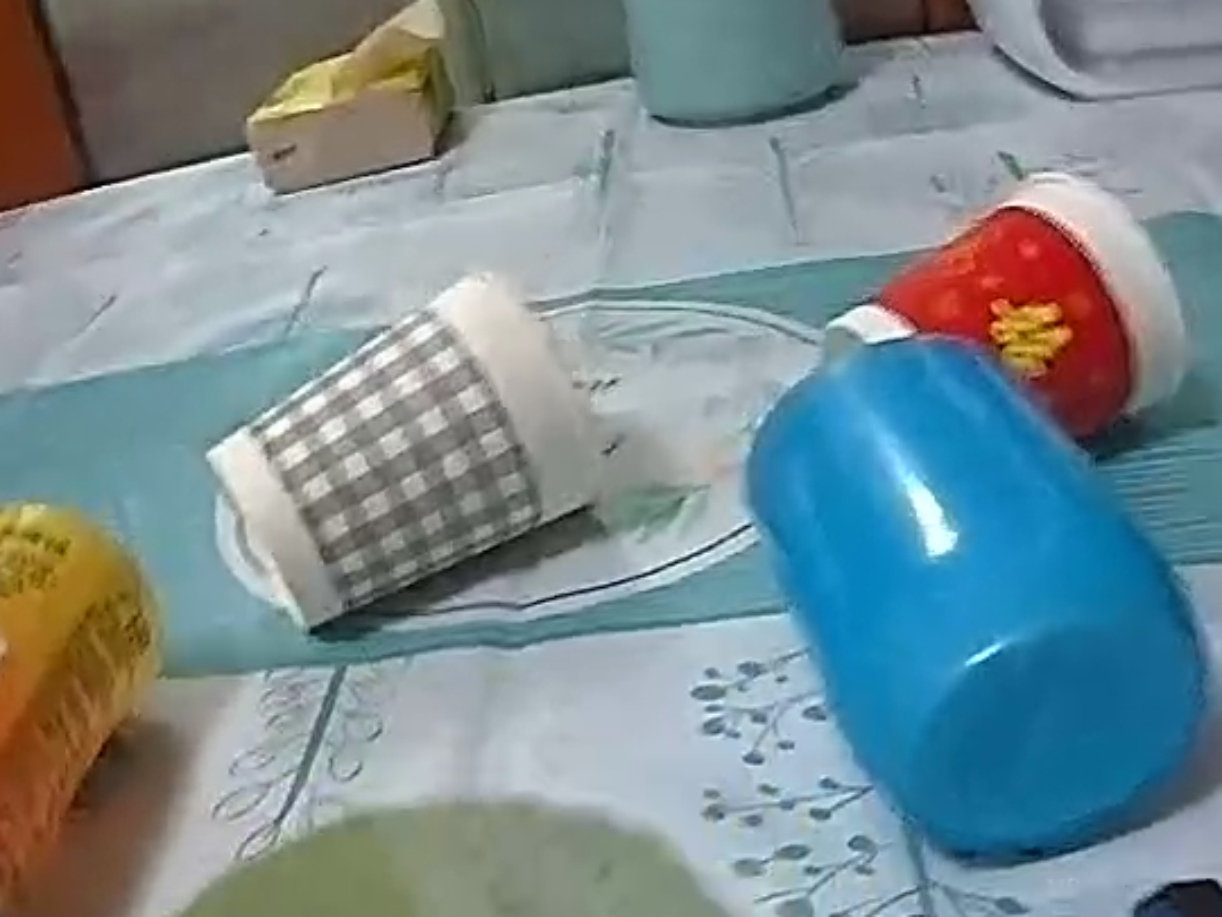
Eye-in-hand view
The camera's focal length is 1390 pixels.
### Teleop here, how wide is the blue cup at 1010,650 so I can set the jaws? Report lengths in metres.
My estimate is 0.065 metres.

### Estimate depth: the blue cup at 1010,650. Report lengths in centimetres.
Somewhere near 22.4 centimetres.

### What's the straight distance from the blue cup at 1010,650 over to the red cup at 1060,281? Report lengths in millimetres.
Somewhere around 149 millimetres.

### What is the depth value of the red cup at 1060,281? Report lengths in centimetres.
Depth: 33.6 centimetres.

